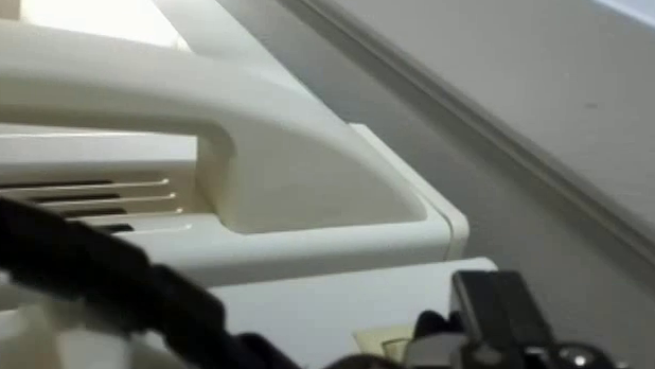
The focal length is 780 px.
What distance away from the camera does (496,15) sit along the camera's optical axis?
0.874ft

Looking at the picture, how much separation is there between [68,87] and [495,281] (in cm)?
10.4

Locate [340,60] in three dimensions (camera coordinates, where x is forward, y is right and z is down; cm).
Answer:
(38.6, 0.7, -6.0)

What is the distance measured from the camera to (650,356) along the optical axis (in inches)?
8.61

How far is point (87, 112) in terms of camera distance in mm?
184

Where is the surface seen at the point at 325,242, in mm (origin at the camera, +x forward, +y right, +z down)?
(212, 0, 16)

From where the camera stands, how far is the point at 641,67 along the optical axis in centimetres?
20.8

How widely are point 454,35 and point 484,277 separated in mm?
150

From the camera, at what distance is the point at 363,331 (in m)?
0.185

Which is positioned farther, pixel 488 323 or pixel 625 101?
pixel 625 101

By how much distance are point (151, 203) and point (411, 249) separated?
0.075 metres

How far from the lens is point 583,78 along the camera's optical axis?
0.229 m

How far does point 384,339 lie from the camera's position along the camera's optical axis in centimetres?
18.4

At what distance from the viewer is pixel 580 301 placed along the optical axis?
9.56 inches

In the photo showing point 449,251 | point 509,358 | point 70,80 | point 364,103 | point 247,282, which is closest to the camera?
point 509,358

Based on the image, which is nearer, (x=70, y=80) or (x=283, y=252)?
(x=70, y=80)

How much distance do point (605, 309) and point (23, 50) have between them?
0.176 meters
